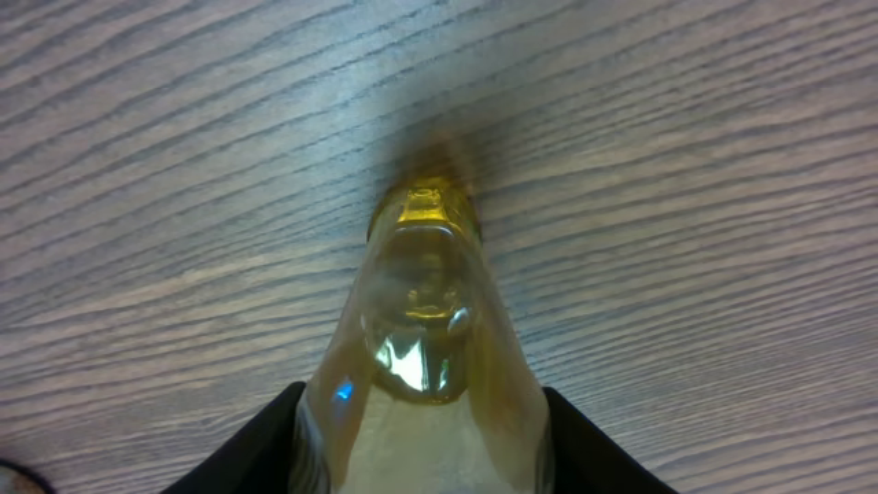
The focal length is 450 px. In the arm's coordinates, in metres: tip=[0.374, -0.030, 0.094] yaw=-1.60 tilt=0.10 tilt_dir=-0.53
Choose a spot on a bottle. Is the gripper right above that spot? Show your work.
Bottle: pixel (421, 412)
Going straight down, the gripper lands at: (424, 249)
Offset right in the picture ≈ -0.002 m
Offset up in the picture ≈ 0.012 m (as if seen from straight overhead; perspective puts the point's pixel below the landing spot)
Picture right, in the arm's axes = (cos(yaw), sin(yaw)) = (cos(-1.60), sin(-1.60)) = (-0.029, -1.000)
Picture up, in the arm's axes = (-sin(yaw), cos(yaw)) = (1.000, -0.029)
Move = offset right * picture right + offset up * picture up = -0.002 * (-0.029, -1.000) + 0.012 * (1.000, -0.029) = (0.012, 0.002) m
Target = tip + move = (0.374, -0.030) + (0.012, 0.002) = (0.386, -0.028) m
Distance to move = sqrt(0.012^2 + 0.002^2) = 0.012 m
Lined up (within 0.02 m)? 0.012 < 0.02, so yes
